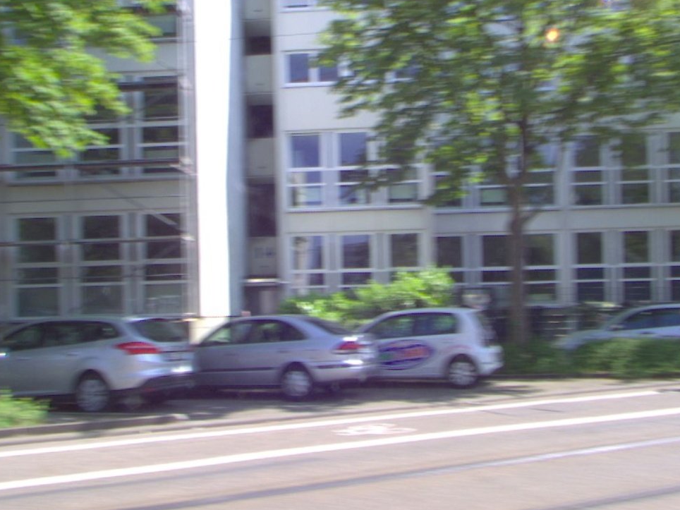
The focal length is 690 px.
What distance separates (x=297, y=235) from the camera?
26167 mm

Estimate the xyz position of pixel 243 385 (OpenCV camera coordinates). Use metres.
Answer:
(-1.68, 2.16, 11.75)

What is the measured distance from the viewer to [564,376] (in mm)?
14203

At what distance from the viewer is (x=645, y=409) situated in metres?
10.0

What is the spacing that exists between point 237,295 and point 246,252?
2731 mm

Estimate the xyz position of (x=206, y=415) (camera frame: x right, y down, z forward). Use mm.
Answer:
(-2008, 2301, 10172)

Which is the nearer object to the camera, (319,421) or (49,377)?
(319,421)

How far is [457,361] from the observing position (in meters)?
12.7

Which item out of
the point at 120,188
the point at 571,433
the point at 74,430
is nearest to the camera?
the point at 571,433

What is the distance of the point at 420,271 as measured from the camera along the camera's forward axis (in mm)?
25939

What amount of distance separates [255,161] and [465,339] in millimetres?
16305

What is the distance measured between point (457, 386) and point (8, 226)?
1357 cm

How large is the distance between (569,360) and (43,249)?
15.7m

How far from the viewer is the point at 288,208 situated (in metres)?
26.3

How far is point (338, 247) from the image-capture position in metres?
26.1

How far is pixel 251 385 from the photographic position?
11.7 m

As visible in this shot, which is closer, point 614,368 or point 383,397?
point 383,397

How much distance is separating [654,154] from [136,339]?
944 inches

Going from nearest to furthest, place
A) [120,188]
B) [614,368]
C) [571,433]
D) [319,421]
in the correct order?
1. [571,433]
2. [319,421]
3. [614,368]
4. [120,188]

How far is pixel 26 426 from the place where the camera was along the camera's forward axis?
8.38m

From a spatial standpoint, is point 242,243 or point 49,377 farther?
point 242,243

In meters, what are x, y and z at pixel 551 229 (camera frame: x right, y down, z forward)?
(8.26, -0.92, 27.66)

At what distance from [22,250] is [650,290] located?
22.7 meters
